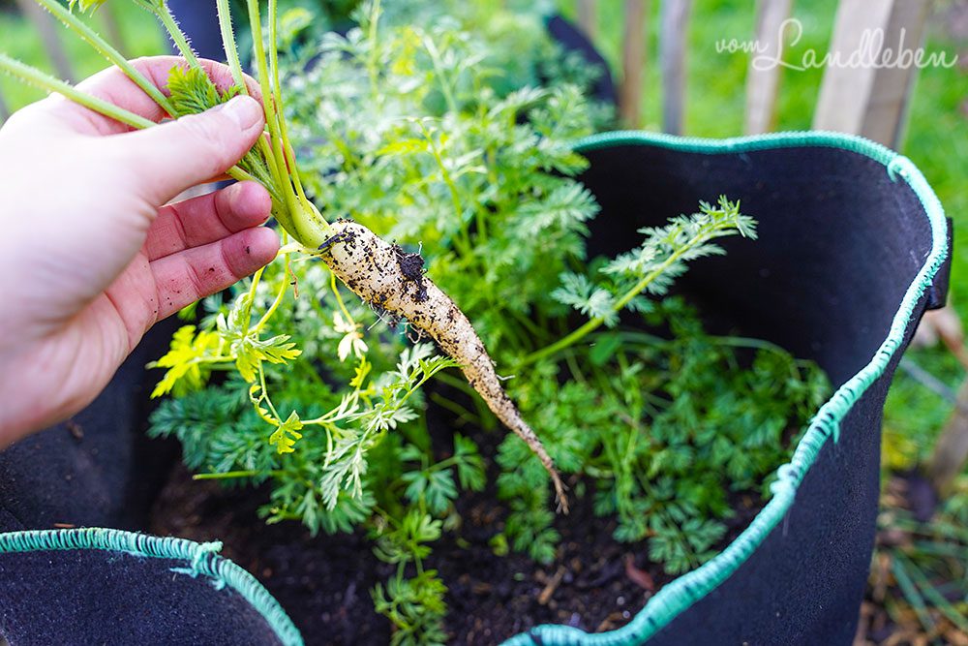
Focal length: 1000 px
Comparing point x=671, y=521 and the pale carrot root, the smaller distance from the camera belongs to the pale carrot root.
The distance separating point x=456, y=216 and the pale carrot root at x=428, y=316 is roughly 74 millimeters.
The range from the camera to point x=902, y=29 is 398 millimeters.
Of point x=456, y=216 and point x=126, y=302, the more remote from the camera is point x=456, y=216.
